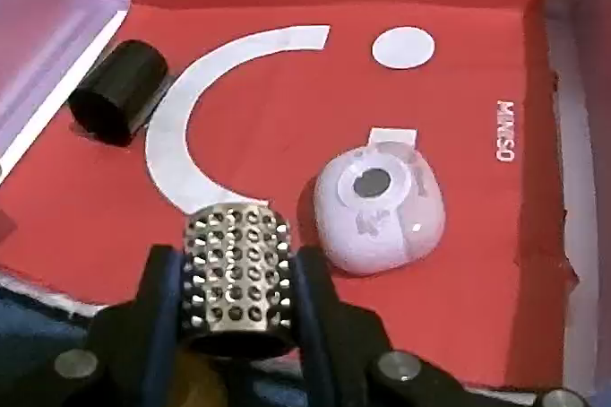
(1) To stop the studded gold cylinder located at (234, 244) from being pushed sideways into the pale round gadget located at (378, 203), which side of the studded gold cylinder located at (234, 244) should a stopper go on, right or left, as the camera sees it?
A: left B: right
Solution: B
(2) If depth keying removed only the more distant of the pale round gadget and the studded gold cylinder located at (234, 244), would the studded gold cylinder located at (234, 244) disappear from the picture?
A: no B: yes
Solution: A
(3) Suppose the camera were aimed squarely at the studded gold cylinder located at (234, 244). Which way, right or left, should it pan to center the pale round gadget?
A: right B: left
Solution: A
